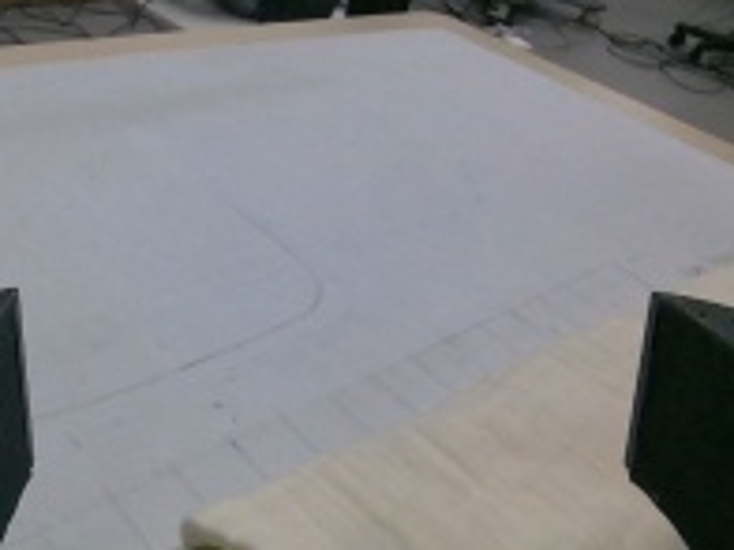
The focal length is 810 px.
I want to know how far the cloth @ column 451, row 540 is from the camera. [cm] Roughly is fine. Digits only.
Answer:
18
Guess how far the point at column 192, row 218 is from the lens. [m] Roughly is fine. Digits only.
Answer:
0.32
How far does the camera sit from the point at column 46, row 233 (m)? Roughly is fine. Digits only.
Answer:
0.28
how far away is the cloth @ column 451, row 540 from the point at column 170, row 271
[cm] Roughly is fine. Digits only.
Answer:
15
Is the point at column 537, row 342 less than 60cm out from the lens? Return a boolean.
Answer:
true
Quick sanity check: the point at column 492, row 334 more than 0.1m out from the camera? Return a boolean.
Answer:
true
